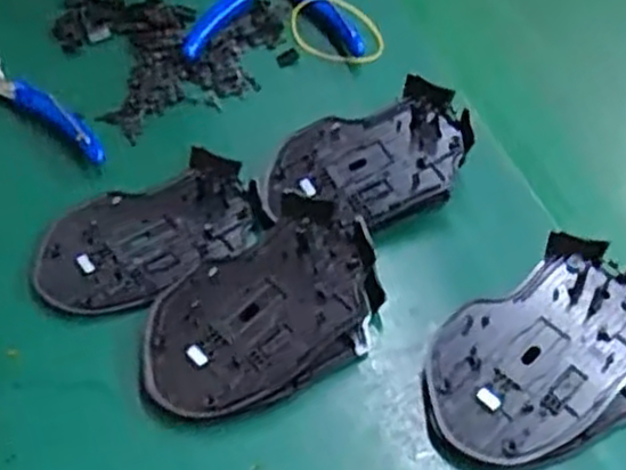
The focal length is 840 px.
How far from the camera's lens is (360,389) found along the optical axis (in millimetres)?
379

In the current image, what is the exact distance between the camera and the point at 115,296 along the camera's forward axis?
41.0cm

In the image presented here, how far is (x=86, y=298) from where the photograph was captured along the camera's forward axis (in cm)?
40.8

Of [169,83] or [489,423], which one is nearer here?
[489,423]

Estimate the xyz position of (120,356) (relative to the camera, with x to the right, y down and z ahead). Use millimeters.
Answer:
(-87, 55, 386)

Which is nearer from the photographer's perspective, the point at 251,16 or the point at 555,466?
the point at 555,466

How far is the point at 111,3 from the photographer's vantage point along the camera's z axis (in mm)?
559

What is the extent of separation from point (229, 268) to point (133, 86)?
0.17 meters

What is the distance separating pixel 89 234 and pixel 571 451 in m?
0.25

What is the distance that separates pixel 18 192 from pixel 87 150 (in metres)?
0.04

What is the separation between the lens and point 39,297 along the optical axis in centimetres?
40.7

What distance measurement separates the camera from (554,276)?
0.39 m

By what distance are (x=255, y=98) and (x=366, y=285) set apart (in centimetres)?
16.8

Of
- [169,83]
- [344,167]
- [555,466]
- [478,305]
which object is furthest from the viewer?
[169,83]

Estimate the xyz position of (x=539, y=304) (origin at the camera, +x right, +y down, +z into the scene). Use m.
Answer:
(0.106, 0.032, 0.387)

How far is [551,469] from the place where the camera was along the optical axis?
13.89 inches

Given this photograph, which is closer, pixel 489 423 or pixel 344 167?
pixel 489 423

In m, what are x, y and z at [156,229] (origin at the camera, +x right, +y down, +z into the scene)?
(-0.080, -0.003, 0.436)

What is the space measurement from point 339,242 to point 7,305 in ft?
0.53

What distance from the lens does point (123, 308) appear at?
406mm

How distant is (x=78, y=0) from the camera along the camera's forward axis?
1.832 feet

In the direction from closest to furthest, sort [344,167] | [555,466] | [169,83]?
1. [555,466]
2. [344,167]
3. [169,83]

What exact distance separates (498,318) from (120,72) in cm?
27.7
